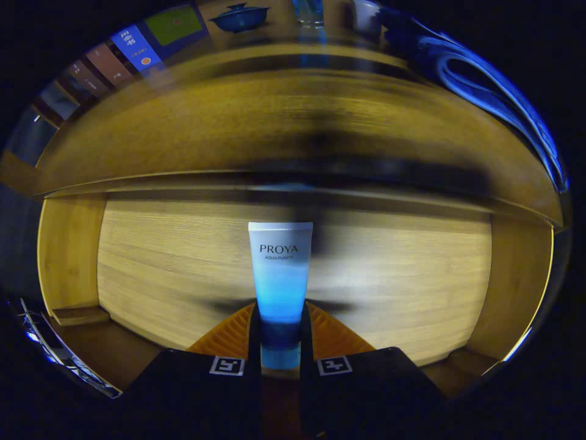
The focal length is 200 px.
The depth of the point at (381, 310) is 13.3 centimetres.
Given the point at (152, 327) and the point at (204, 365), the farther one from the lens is the point at (152, 327).
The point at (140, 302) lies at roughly 14.7 centimetres from the camera.
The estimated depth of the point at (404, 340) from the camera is 13.1 centimetres.
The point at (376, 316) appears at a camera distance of 13.5 centimetres.
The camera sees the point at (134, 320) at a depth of 14.9 centimetres.
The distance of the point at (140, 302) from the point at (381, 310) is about 23.3 centimetres.
